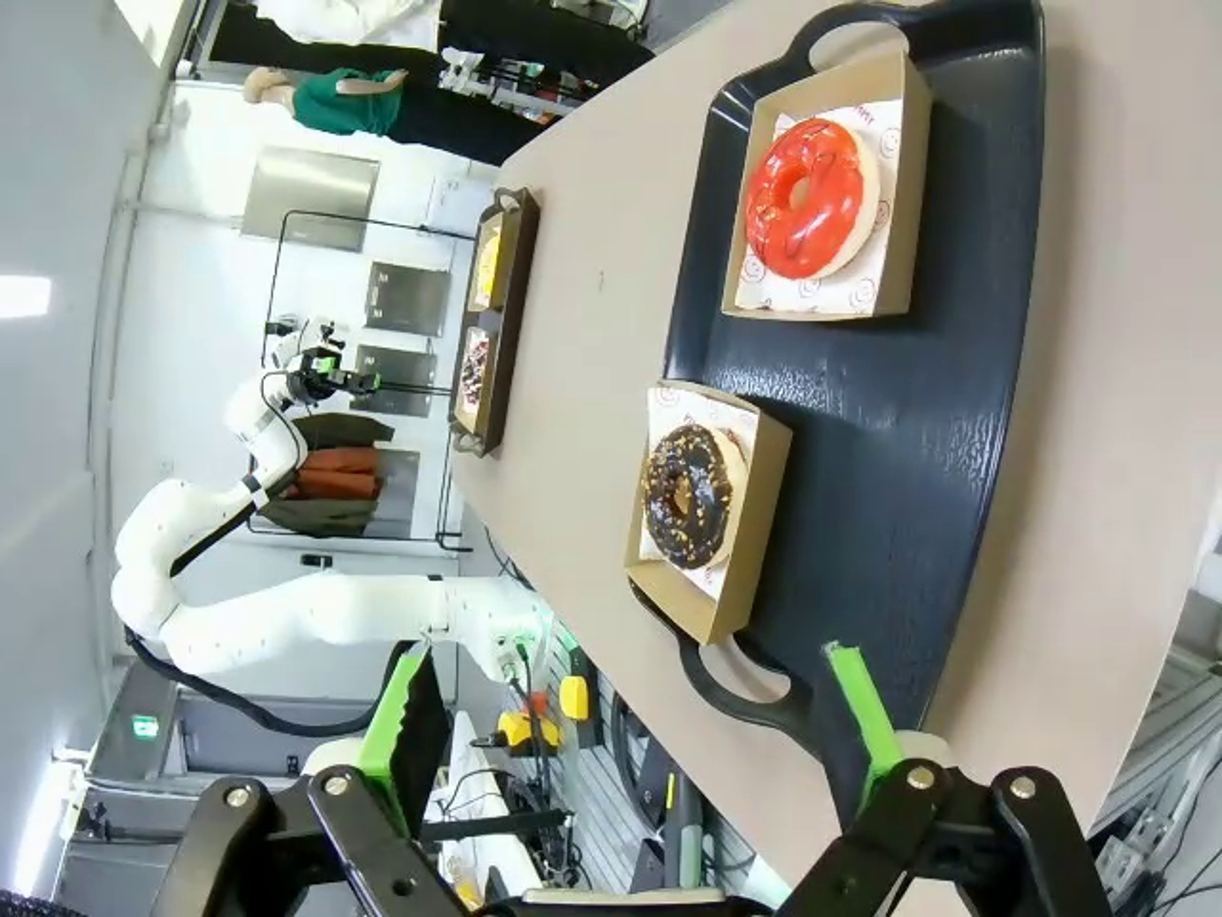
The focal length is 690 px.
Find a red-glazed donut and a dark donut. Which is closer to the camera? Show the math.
Red-glazed donut: at (804, 239), depth ≈ 34.4 cm
Dark donut: at (684, 472), depth ≈ 43.7 cm
Compare the depths: 34.4 < 43.7
Closer to the camera: red-glazed donut
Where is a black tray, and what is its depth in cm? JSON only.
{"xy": [892, 405], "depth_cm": 32.9}
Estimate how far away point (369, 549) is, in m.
4.361
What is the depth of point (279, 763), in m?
4.431
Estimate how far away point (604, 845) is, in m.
0.900
